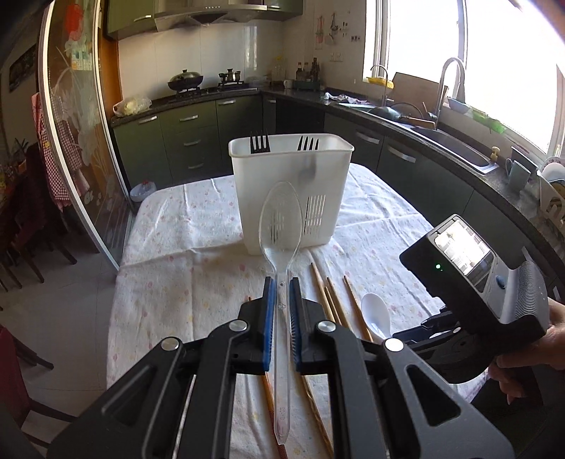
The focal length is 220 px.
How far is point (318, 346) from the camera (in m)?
0.07
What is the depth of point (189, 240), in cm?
34.3
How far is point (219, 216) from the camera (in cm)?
39.2
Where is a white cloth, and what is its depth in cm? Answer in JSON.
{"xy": [187, 274], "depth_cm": 29.2}
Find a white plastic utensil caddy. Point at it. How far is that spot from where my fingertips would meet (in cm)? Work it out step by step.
Where the fingertips would meet: at (280, 288), depth ≈ 13.1 cm
White plastic utensil caddy: at (316, 174), depth ≈ 24.6 cm
Forward = object depth - fingertip depth = 24.6 - 13.1 = 11.5 cm
Right of the fingertips ≈ 4.3 cm
Down from the fingertips ≈ -10.1 cm
Straight-line distance = √(forward² + right² + down²) = √(11.5² + 4.3² + (-10.1)²) = 15.9 cm
